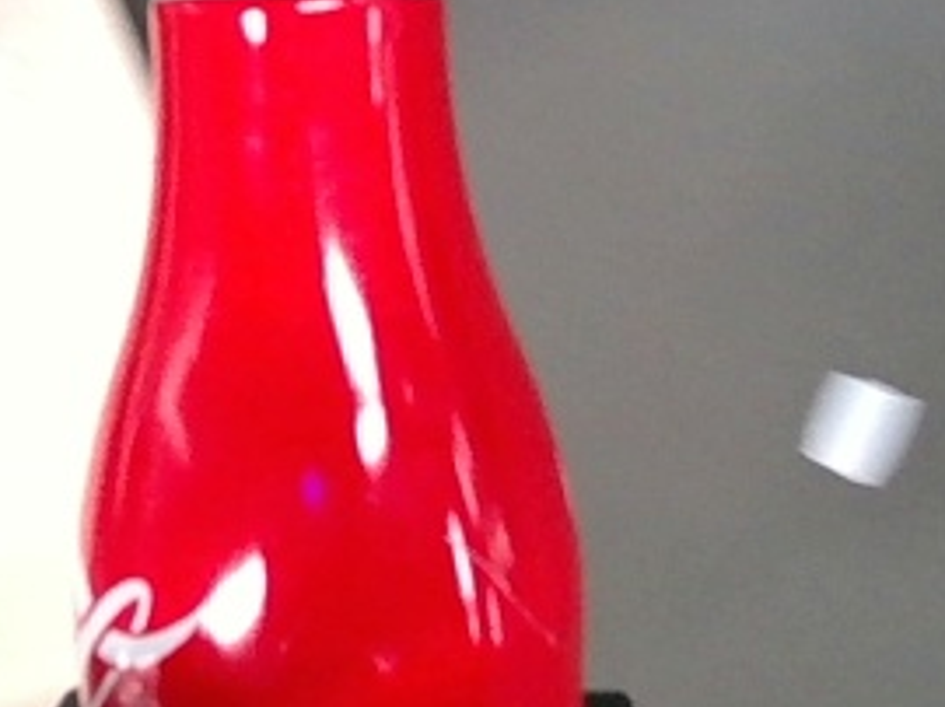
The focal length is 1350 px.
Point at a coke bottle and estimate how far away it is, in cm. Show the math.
Pixel: (334, 652)
Endpoints: (103, 437), (551, 437)
Size in the image = 551 - 103 = 448 px
Physical size ≈ 4.3 cm
Distance = focal length · physical size / size in the image = 1350 · 4.3 / 448 = 13.0 cm
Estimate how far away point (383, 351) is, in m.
0.121
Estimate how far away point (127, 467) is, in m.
0.126
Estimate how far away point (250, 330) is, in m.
0.121
